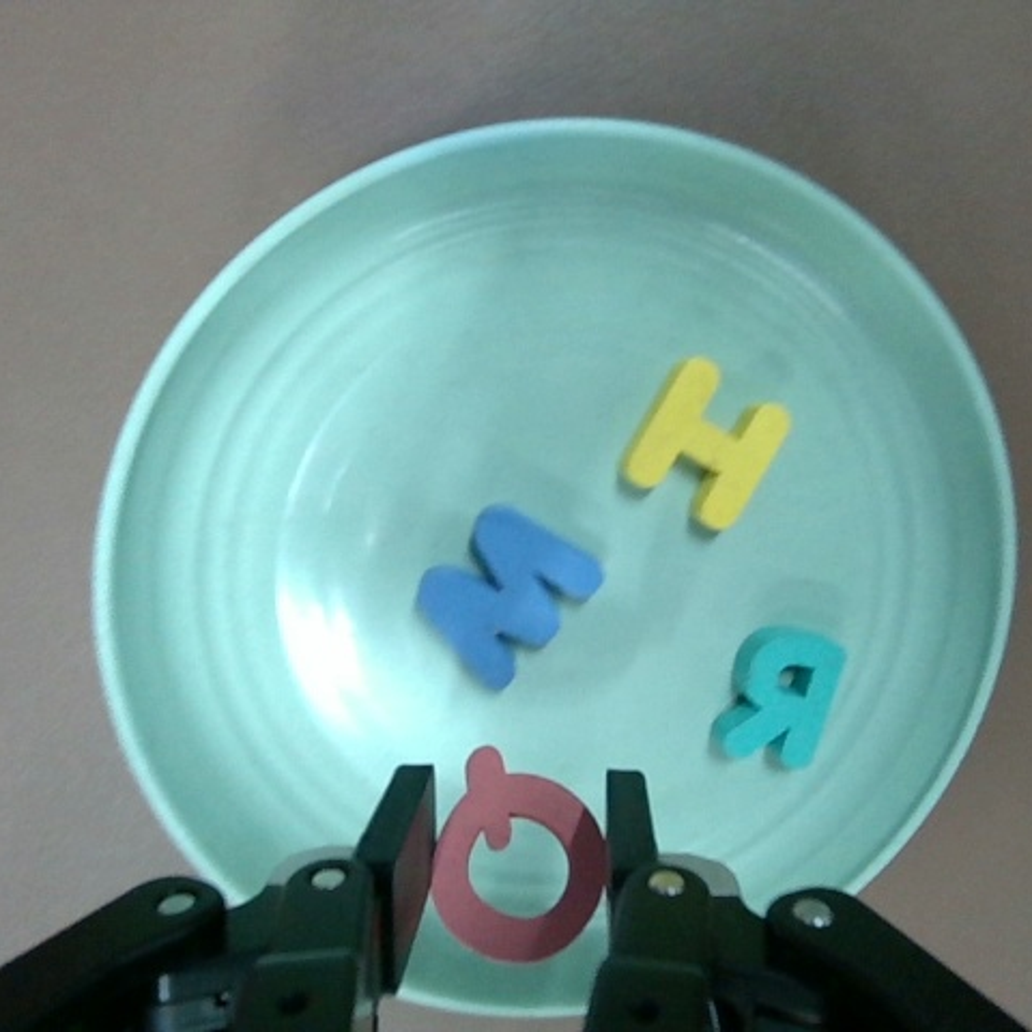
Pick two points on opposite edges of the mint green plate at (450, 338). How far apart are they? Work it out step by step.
True span ≈ 19.2 cm
Edge pixels: (105, 504), (1014, 519)
Span in the image = sqrt((1014 - 105)^2 + (519 - 504)^2) = 909 px
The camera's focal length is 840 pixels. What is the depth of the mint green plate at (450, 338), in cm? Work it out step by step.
Depth = focal length * true span / span in the image = 840 * 19.2 / 909 = 17.7 cm
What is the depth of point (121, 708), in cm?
16.7
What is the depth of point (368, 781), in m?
0.201
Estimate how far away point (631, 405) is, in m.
0.192
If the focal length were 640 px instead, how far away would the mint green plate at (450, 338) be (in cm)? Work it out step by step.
Depth = focal length * true span / span in the image = 640 * 19.2 / 909 = 13.5 cm
